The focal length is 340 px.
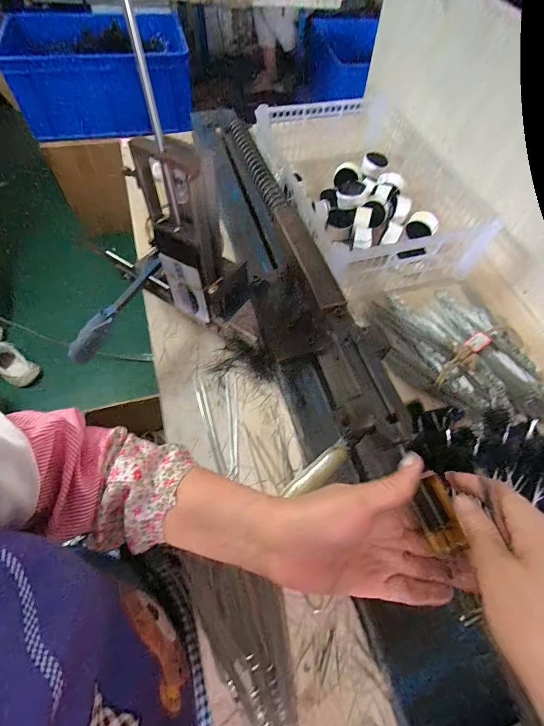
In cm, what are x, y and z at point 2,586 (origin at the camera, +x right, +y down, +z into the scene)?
(-13.0, 10.8, 16.5)

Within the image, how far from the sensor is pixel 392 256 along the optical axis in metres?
0.49

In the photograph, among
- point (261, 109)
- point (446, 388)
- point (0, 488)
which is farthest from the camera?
point (261, 109)

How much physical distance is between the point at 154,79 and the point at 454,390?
137.5cm

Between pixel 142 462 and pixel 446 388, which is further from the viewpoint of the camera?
pixel 446 388

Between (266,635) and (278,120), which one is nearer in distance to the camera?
(266,635)

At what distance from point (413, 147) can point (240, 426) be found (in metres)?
0.61

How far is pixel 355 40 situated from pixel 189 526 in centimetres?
222.2

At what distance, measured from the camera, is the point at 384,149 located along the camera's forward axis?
2.247 feet

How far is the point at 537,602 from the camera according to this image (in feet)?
0.57

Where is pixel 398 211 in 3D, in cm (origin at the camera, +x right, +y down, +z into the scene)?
(22.5, -27.0, 61.0)

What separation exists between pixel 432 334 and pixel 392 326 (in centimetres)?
6.1

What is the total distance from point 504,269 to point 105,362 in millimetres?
1274

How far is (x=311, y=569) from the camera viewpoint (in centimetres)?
23.7

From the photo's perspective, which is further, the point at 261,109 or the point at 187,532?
the point at 261,109

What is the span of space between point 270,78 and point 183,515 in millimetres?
2425

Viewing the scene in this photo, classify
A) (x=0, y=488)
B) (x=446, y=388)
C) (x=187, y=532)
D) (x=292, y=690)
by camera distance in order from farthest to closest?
(x=446, y=388)
(x=292, y=690)
(x=187, y=532)
(x=0, y=488)

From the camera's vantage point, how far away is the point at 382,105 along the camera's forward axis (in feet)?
2.14

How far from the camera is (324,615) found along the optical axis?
1.159ft

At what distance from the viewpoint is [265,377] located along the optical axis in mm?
481

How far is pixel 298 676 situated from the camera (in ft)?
1.08

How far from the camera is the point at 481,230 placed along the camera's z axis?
49.4 cm

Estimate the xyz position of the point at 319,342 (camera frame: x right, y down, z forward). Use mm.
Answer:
(62, -27, 447)
